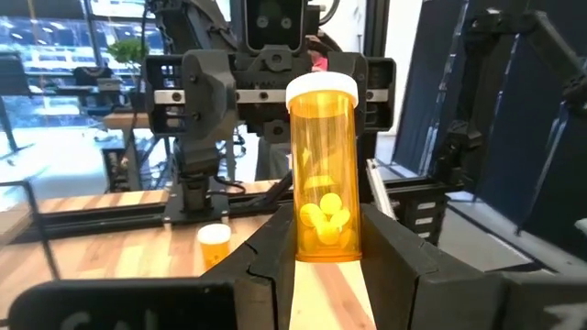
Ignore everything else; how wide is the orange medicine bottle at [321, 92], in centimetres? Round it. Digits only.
2
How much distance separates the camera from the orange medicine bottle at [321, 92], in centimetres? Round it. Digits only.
10
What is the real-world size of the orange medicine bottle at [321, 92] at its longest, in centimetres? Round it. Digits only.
6
